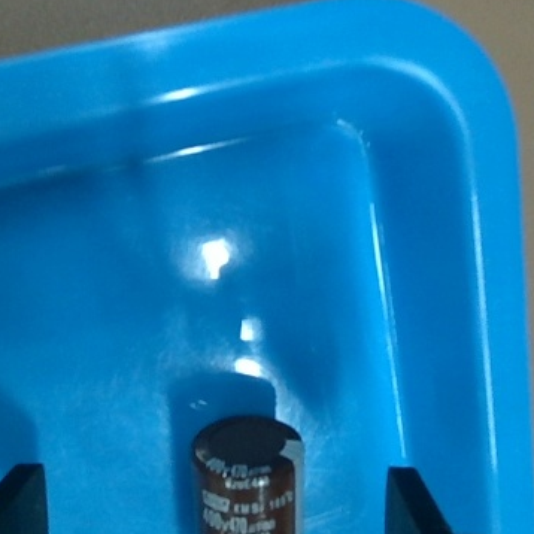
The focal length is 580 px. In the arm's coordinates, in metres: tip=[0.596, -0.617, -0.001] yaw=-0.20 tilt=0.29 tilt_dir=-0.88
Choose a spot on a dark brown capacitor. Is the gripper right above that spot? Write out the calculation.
Dark brown capacitor: pixel (251, 527)
Spot straight below the gripper: (216, 498)
Gap right in the image ≈ 0.005 m
Gap up in the image ≈ 0.007 m (measured in the arm's xy plane; from this camera angle, the point appears below the landing spot)
Image right, in the arm's axes = (cos(yaw), sin(yaw)) = (cos(-0.20), sin(-0.20)) = (0.980, -0.199)
Image up, in the arm's axes = (-sin(yaw), cos(yaw)) = (0.199, 0.980)
Move = gap right * image right + gap up * image up = 0.005 * (0.980, -0.199) + 0.007 * (0.199, 0.980) = (0.006, 0.006) m
Goal = tip + move = (0.596, -0.617) + (0.006, 0.006) = (0.602, -0.611) m
Length of the move = sqrt(0.006^2 + 0.006^2) = 0.008 m
Lined up (within 0.02 m)? 0.008 < 0.02, so yes
